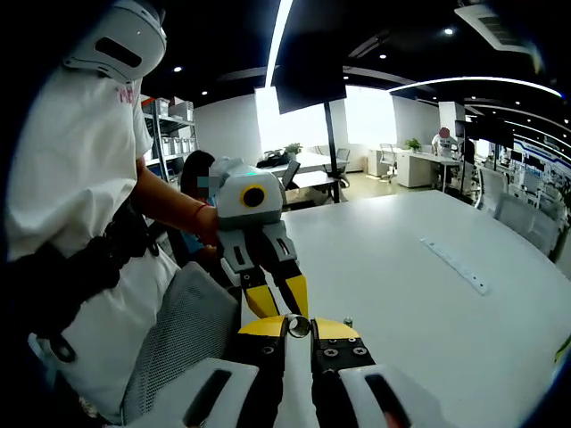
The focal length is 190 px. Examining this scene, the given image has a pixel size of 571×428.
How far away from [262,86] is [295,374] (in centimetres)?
481.5

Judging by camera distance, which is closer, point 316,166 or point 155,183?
point 155,183

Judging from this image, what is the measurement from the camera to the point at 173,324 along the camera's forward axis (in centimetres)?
23.7

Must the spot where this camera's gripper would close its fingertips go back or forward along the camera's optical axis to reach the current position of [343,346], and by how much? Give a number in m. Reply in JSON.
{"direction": "back", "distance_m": 0.048}

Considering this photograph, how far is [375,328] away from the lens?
30.3 cm

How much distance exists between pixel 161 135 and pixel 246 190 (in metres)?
3.22

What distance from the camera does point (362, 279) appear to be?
16.95 inches

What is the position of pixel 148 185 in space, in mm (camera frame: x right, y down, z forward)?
(-262, -77, 264)

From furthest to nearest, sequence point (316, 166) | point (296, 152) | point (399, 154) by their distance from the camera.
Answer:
point (399, 154) → point (296, 152) → point (316, 166)

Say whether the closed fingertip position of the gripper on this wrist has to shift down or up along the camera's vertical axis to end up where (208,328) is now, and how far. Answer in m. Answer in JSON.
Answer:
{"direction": "down", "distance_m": 0.127}

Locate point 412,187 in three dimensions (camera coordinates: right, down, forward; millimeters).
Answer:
(2615, -896, 3501)

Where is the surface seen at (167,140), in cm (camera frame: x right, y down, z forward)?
(-149.7, -104.9, 171.0)

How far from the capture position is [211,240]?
0.828 ft

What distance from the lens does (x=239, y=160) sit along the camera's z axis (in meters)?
0.22

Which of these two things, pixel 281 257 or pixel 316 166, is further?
pixel 316 166

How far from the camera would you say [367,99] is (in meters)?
3.80

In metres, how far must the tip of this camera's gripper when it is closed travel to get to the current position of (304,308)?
0.04

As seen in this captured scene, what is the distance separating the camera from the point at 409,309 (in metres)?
0.32

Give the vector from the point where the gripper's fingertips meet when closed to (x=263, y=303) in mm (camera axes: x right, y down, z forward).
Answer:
(-30, 4, 30)

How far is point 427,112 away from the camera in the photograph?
3.88m

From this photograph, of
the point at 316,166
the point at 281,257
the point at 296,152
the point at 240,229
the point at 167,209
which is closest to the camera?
the point at 281,257

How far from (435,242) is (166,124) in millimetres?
3034

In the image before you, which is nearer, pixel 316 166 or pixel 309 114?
pixel 316 166

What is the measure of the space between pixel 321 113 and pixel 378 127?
5.324 feet

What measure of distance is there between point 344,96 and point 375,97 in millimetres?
4641

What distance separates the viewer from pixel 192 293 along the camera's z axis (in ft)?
1.02

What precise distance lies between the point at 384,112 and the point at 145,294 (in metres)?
5.58
